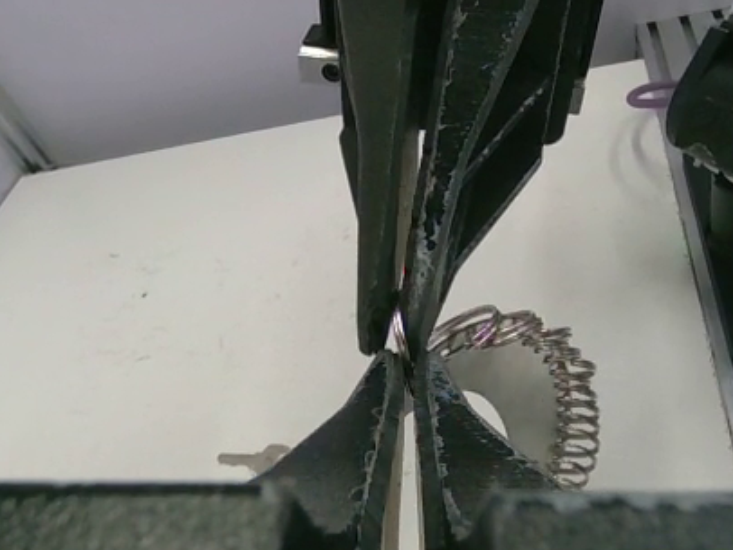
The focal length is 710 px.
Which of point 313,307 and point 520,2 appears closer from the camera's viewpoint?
point 520,2

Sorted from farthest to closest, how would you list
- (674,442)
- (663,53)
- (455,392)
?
1. (663,53)
2. (674,442)
3. (455,392)

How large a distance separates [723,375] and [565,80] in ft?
0.97

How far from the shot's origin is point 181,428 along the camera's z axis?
19.97 inches

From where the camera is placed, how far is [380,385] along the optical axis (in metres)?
0.12

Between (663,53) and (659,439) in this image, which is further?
(663,53)

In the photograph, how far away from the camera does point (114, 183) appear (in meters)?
0.78

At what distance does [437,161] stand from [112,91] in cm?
77.5

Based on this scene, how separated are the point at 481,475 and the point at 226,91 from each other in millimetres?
773

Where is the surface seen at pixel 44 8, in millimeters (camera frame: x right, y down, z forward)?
(-335, -279, 759)

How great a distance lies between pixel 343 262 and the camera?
57.1 cm

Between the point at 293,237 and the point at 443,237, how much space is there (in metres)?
0.48

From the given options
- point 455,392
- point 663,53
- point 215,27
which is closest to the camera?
point 455,392

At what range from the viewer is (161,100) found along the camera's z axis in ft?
2.70

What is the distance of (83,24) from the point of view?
0.77 metres

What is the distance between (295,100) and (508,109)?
2.220ft

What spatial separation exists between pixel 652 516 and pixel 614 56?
2.467ft

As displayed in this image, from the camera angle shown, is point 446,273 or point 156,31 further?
point 156,31

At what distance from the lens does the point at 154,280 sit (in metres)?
0.64

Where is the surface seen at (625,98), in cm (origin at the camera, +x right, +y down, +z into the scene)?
(22.5, -15.4, 60.2)

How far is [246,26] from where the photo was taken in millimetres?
739

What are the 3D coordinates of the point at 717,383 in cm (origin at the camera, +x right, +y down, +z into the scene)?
(20.6, 6.4, 40.0)

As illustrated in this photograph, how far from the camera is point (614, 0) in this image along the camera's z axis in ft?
2.18
